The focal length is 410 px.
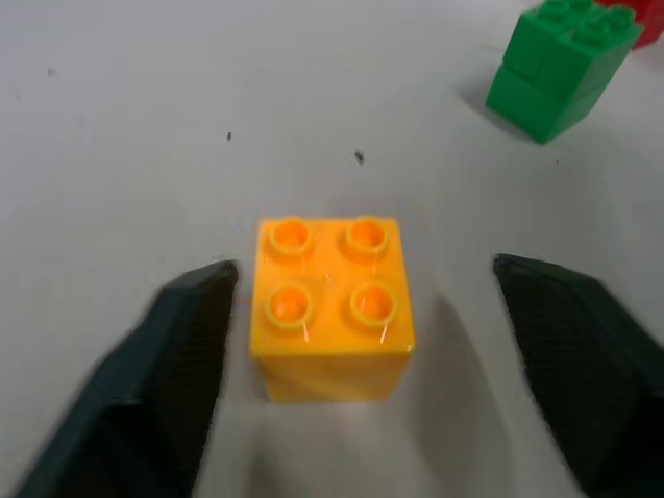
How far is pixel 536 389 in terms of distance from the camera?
8.2 cm

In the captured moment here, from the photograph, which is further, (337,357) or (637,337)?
(337,357)

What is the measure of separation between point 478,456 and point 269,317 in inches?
2.45

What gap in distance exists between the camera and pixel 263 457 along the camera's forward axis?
0.318ft

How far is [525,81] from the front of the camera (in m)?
0.152

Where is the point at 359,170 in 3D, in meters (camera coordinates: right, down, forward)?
(0.010, -0.029, 0.153)

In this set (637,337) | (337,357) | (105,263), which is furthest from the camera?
(105,263)

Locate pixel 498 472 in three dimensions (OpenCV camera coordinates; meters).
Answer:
(0.039, 0.053, 0.096)

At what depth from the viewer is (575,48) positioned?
0.446 ft

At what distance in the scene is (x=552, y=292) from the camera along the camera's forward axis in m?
0.075

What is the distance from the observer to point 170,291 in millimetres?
87

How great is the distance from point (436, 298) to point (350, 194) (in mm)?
48

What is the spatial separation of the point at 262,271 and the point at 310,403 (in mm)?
39

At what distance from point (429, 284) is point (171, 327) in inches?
3.00

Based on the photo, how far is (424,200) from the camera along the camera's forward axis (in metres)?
0.145

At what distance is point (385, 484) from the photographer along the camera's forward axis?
0.095 metres

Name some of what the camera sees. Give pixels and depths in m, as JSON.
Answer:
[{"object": "small yellow studded plastic cube", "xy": [332, 305], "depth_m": 0.088}]

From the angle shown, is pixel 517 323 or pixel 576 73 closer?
pixel 517 323
